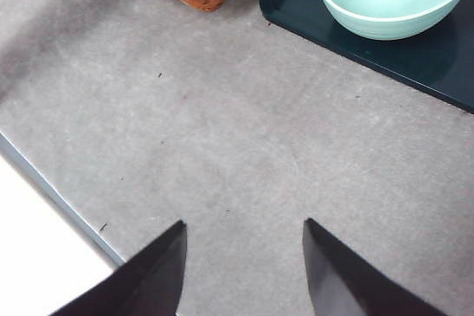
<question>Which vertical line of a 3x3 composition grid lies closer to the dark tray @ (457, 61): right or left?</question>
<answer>right</answer>
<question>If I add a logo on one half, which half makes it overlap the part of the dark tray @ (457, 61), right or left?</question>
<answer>right</answer>
